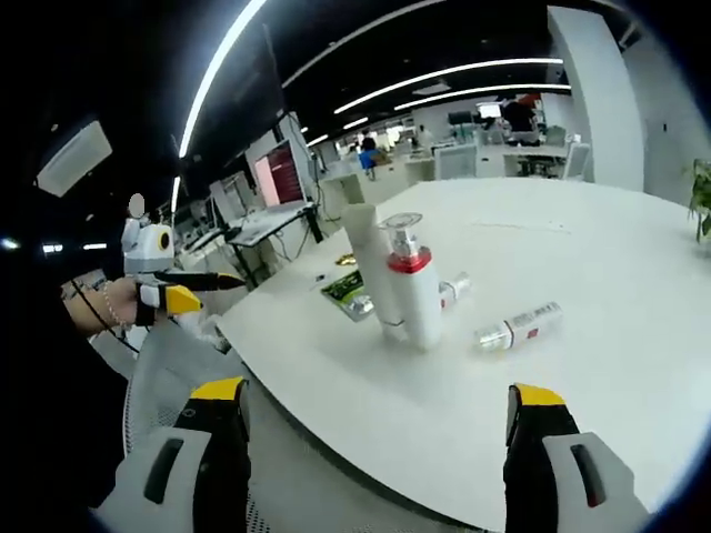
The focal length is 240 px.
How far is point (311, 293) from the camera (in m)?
0.50
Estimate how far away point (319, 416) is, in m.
0.24
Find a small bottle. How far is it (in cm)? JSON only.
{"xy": [507, 333], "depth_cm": 22.8}
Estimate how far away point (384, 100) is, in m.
4.95
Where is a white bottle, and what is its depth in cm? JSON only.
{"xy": [413, 274], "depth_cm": 22.4}
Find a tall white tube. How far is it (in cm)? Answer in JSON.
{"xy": [369, 243], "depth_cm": 24.5}
